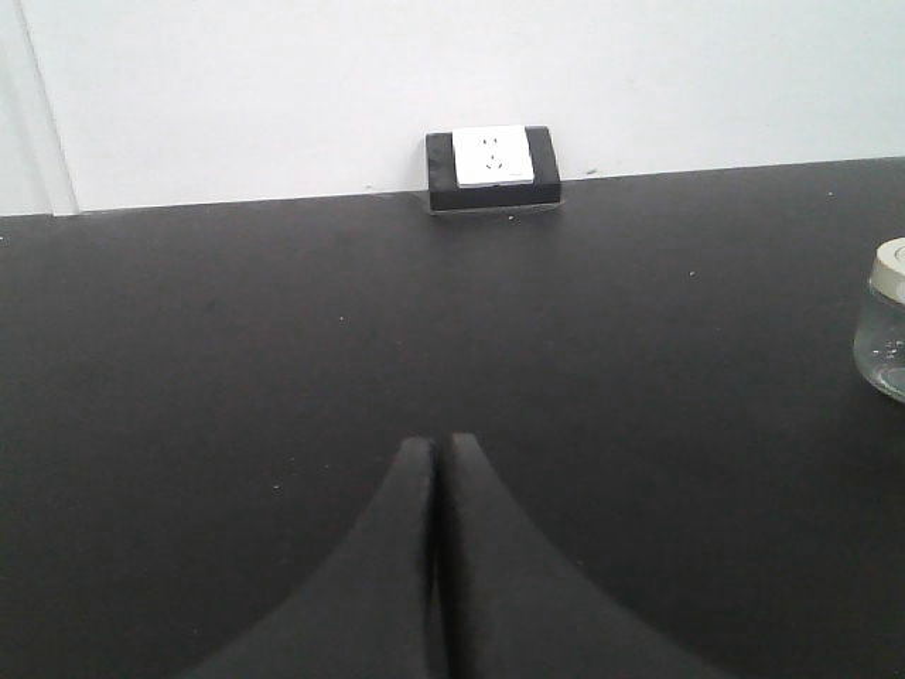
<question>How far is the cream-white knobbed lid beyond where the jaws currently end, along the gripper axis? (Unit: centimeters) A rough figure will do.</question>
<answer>26 centimetres</answer>
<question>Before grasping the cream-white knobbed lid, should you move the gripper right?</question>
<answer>yes</answer>
